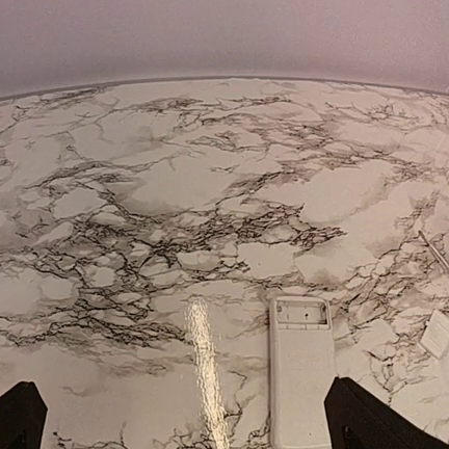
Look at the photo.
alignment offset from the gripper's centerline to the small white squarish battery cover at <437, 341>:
252 mm right, 130 mm down.
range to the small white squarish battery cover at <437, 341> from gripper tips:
315 mm.
